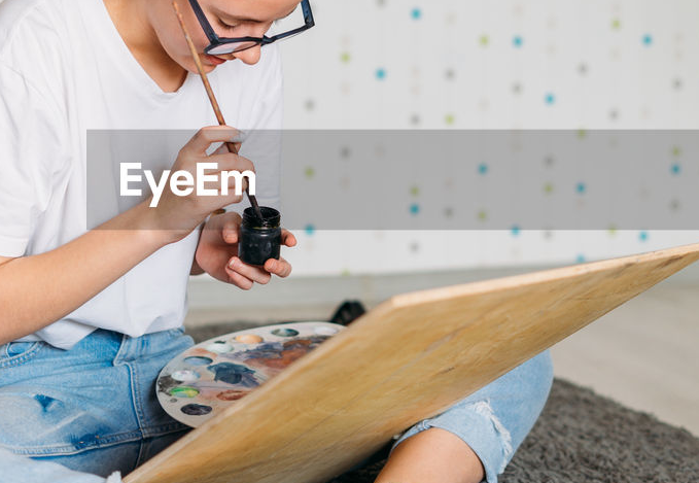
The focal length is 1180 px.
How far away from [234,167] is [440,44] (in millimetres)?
1719

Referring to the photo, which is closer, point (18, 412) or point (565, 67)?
point (18, 412)

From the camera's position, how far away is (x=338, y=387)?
1.05 meters

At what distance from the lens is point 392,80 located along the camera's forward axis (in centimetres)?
280

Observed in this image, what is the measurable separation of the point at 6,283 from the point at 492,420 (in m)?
0.58

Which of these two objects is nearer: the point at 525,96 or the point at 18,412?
the point at 18,412

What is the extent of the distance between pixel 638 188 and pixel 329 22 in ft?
3.01

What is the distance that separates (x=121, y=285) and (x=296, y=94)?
1430 mm

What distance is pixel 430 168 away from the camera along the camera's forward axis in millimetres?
2854

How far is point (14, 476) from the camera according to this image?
1.04 metres

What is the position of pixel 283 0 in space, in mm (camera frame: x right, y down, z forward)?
(-70, -257, 1246)

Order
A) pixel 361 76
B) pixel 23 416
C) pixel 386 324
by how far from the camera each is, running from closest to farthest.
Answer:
pixel 386 324
pixel 23 416
pixel 361 76

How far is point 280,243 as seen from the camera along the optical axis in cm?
135

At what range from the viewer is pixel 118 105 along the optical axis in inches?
52.8

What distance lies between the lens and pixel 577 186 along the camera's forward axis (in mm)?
2984

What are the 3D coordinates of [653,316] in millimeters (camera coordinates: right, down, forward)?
(673, 165, 2679)

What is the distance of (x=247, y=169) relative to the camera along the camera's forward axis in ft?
3.94

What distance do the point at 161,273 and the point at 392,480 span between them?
0.37 m

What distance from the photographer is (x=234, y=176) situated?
1.17 metres

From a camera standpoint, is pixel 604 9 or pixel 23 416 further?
pixel 604 9

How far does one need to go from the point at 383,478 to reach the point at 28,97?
561 mm

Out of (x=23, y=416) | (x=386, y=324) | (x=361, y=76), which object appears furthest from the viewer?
(x=361, y=76)

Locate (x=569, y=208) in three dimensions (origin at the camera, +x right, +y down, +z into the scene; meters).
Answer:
(0.55, -0.08, 2.99)
